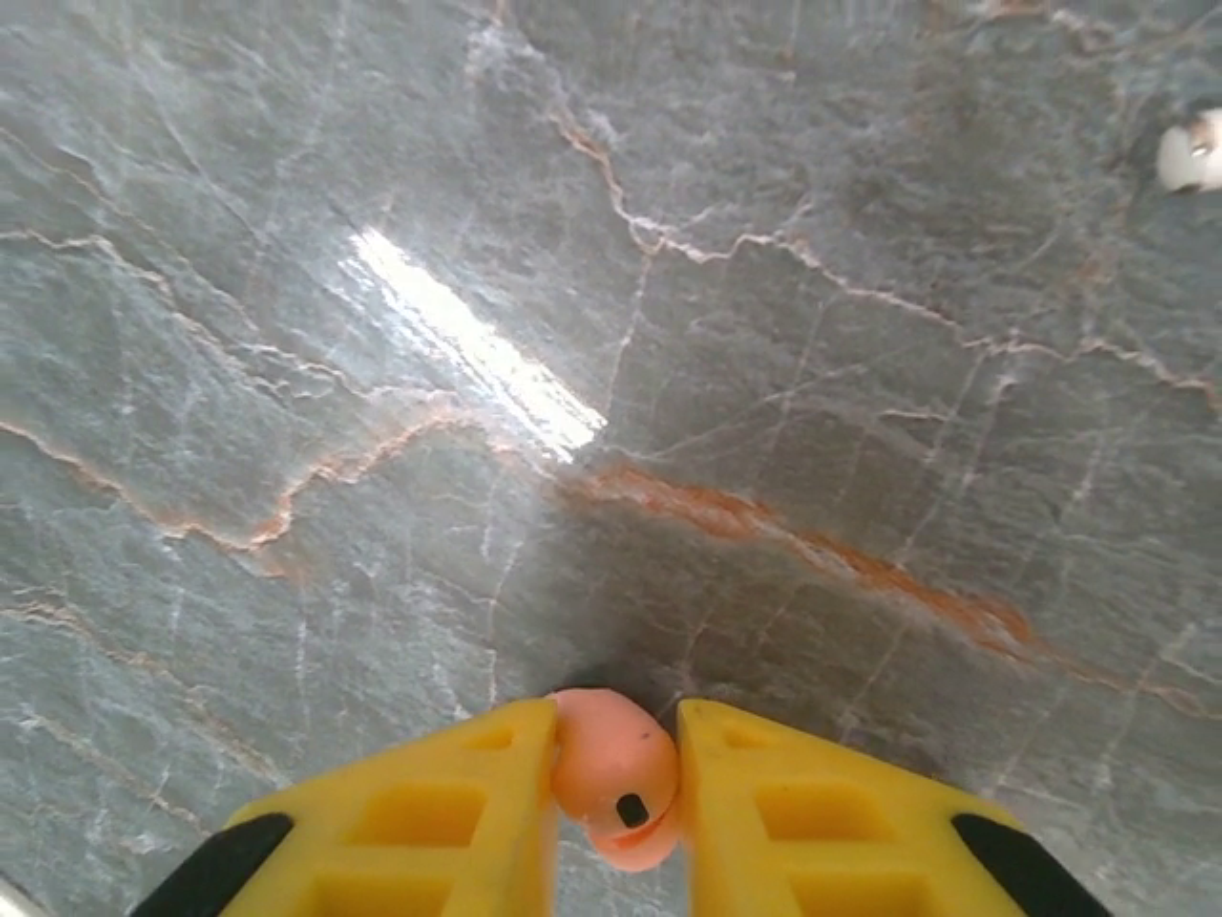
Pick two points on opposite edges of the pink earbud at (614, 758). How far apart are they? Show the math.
Actual span ~ 2.2 cm
Opposite edges: (610, 689), (621, 871)
Span in the image = sqrt((621 - 610)**2 + (871 - 689)**2) = 182 px
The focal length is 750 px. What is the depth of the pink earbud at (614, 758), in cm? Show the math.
Depth = focal length * actual span / span in the image = 750 * 2.2 / 182 = 9.1 cm
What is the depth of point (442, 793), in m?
0.07
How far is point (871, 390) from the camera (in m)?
0.08
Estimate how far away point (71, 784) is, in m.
0.14
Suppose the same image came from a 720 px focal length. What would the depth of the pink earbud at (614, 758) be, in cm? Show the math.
Depth = focal length * actual span / span in the image = 720 * 2.2 / 182 = 8.7 cm
